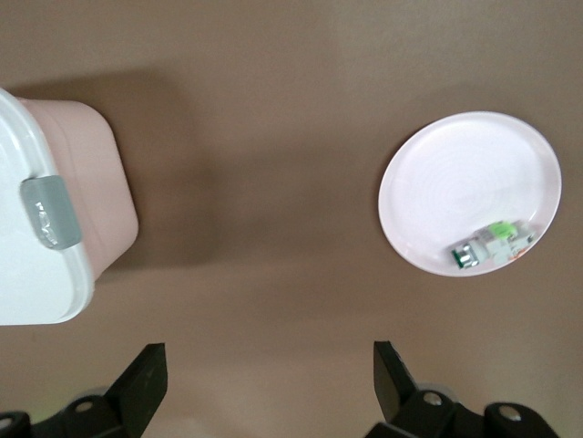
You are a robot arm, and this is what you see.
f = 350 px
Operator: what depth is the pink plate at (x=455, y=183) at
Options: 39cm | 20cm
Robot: 39cm
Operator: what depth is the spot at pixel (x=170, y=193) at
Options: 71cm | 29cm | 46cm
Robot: 46cm
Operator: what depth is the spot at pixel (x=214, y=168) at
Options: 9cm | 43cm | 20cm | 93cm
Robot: 43cm
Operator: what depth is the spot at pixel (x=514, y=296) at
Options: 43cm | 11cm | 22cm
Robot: 43cm
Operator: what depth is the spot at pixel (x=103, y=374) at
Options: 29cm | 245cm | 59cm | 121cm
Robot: 59cm
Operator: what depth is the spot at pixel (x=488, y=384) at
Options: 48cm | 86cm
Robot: 48cm
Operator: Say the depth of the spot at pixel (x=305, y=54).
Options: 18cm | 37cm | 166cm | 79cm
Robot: 37cm
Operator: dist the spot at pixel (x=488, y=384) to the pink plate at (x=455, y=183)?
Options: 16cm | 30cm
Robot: 30cm
